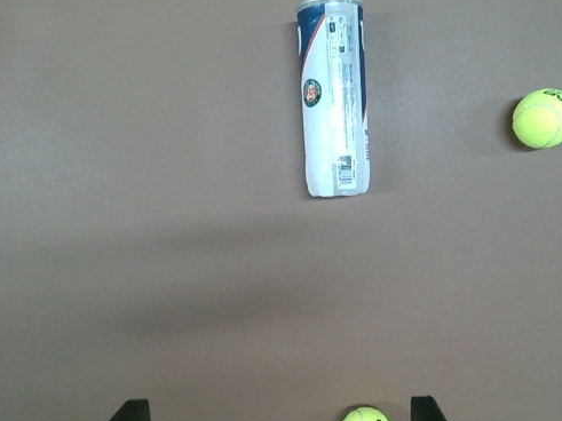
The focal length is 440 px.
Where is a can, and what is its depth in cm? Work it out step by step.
Pixel: (333, 95)
Opposite edges: (302, 98), (366, 94)
Apparent span = √((366 - 302)² + (98 - 94)²) = 64 px
True span ≈ 7.0 cm
Depth = focal length · true span / apparent span = 440 · 7.0 / 64 = 48.1 cm
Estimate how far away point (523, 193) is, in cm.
56.2
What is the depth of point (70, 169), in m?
0.568
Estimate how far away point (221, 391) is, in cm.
62.0
